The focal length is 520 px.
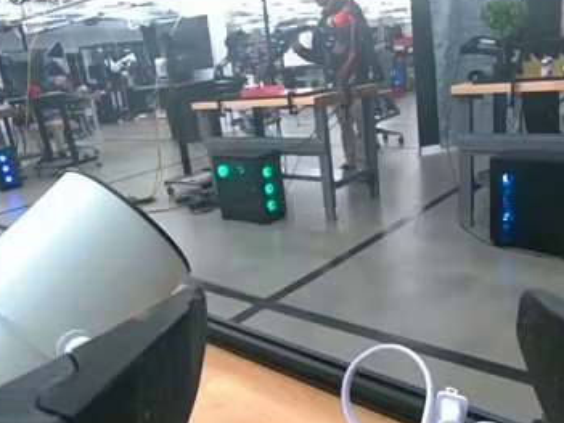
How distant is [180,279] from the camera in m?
0.336

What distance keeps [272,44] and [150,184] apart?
141.6cm

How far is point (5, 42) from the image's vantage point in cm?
430.5

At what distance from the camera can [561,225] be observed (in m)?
2.143

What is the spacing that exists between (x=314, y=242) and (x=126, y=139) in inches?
95.44

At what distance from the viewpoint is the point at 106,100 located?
4405 mm

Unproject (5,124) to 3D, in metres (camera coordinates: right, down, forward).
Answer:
(-2.166, -0.675, 4.244)

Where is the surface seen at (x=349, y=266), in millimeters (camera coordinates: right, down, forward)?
(293, 237, 2224)

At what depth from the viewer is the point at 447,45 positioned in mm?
3149

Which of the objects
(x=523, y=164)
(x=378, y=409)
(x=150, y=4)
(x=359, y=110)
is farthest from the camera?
(x=150, y=4)

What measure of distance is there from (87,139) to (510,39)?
3.459 meters

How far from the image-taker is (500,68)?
2292mm

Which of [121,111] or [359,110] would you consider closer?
[359,110]

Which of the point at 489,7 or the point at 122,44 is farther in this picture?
the point at 122,44

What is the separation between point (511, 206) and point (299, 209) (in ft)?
4.024

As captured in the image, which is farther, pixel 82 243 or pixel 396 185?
pixel 396 185

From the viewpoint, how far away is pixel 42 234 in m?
0.299

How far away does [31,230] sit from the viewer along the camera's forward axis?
0.990ft

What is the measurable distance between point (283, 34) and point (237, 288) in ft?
5.007

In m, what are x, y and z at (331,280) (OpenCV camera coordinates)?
(0.206, 0.284, 2.116)

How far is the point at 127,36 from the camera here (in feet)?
14.310

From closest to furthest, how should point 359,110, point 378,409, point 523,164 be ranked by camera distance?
point 378,409 < point 523,164 < point 359,110

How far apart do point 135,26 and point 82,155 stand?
1120 millimetres
